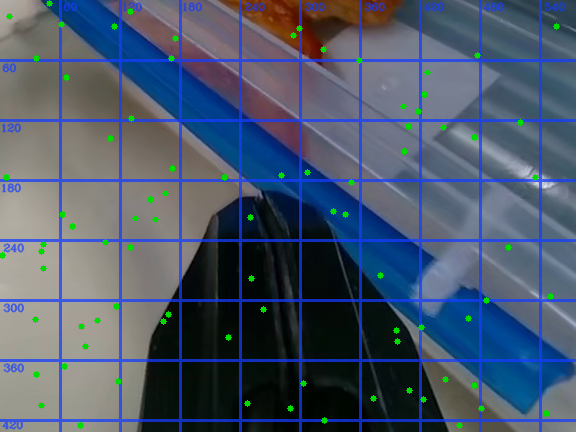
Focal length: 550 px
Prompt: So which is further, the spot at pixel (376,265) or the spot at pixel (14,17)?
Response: The spot at pixel (14,17).

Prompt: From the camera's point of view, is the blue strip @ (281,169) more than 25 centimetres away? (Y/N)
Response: N.

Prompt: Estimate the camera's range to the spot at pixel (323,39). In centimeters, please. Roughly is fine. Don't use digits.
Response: Nineteen centimetres.

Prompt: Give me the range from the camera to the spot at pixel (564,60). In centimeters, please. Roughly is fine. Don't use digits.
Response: Nineteen centimetres.

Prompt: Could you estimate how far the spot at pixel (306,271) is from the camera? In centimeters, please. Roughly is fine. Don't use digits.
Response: Seven centimetres.

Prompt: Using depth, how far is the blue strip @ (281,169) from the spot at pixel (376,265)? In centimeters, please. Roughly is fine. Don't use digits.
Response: Three centimetres.

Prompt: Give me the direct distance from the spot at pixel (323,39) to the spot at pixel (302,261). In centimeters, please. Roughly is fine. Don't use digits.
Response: Fourteen centimetres.

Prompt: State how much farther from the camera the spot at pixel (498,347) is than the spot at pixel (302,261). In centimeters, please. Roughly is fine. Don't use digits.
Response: Two centimetres.

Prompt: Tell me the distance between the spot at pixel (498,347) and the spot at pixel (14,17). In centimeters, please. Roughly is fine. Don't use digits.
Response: Twenty-six centimetres.

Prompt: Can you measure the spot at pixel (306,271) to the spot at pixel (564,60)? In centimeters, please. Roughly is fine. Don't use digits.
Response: Sixteen centimetres.

